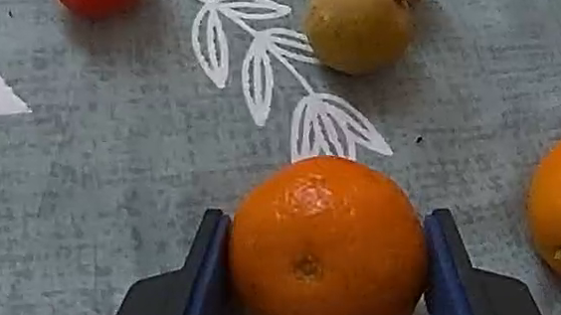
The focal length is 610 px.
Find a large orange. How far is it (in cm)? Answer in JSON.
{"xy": [326, 258], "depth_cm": 10.2}
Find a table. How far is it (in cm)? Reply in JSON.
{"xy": [30, 140], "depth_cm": 13.0}
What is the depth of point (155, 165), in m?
0.137
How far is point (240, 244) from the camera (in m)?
0.108
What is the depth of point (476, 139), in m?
0.168
